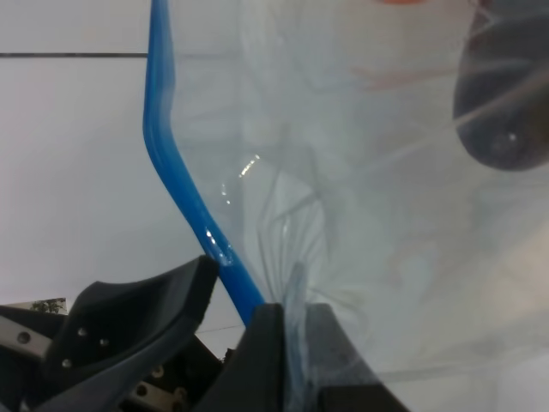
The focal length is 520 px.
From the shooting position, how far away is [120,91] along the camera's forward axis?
0.483 meters

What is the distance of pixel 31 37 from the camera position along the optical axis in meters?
0.463

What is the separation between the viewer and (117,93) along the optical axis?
1.585ft

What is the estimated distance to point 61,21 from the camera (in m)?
0.464

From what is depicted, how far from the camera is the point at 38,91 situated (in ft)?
1.555

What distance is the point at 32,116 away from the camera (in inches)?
18.69

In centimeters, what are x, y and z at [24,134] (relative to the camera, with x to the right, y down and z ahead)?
(-22.6, -6.5, 47.4)

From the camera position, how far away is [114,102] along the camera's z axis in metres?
0.484

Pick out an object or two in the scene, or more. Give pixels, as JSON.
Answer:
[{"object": "bag", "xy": [386, 215]}]

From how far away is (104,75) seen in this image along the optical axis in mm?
480

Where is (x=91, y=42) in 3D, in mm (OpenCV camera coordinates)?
(-165, -147, 471)
